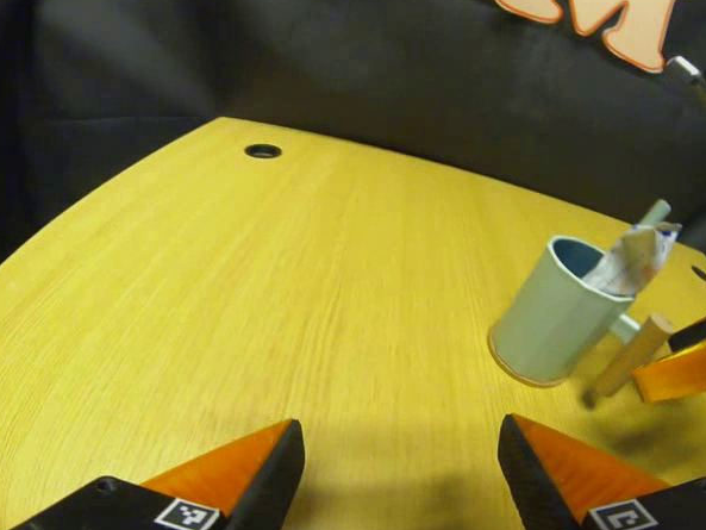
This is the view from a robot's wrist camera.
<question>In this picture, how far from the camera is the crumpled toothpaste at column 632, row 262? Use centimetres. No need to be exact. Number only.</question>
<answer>18</answer>
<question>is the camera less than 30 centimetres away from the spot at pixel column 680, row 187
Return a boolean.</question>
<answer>False</answer>
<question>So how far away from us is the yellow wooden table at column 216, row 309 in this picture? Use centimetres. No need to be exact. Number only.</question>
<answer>26</answer>
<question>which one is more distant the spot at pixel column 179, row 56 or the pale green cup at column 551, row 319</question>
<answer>spot at pixel column 179, row 56</answer>
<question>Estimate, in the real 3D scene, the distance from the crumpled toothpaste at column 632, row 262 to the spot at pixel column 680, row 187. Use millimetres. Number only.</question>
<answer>651</answer>
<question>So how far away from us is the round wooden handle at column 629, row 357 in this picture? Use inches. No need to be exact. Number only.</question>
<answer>8</answer>
